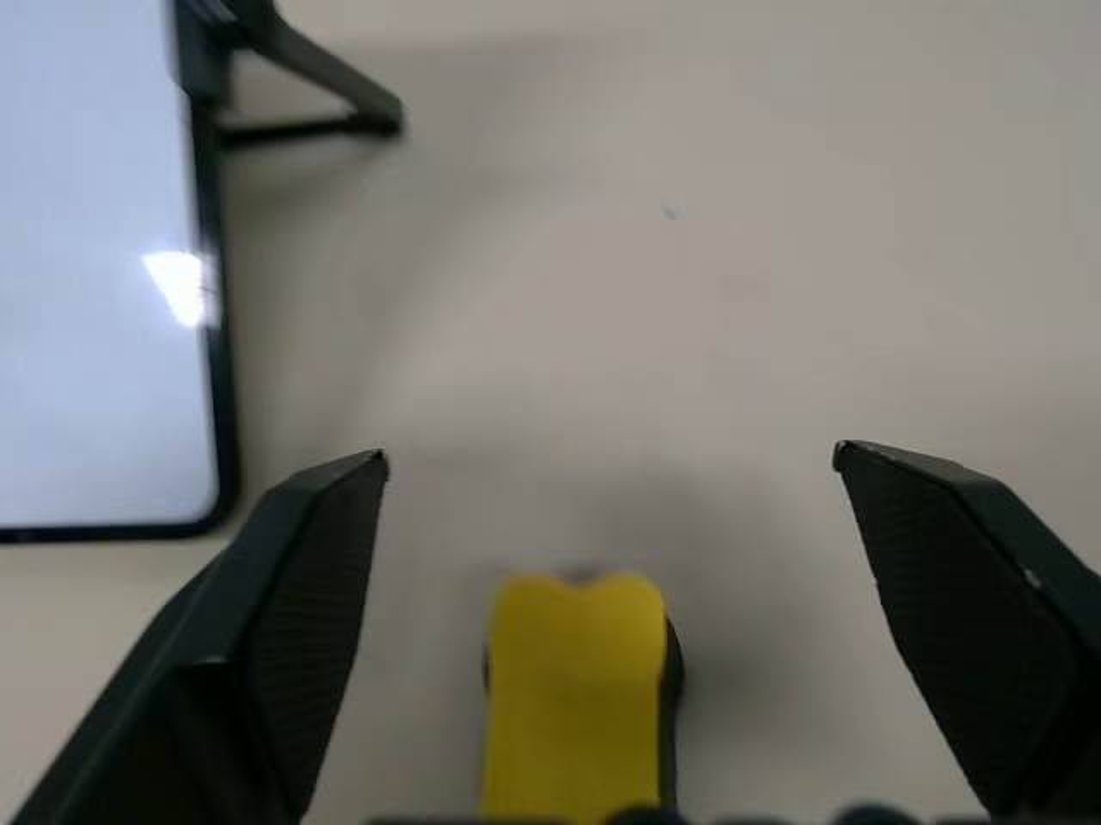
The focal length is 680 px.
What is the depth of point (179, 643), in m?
0.060
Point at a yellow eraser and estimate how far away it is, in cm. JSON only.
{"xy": [578, 690], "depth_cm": 12.2}
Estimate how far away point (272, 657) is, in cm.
6.4
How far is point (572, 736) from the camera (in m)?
0.120
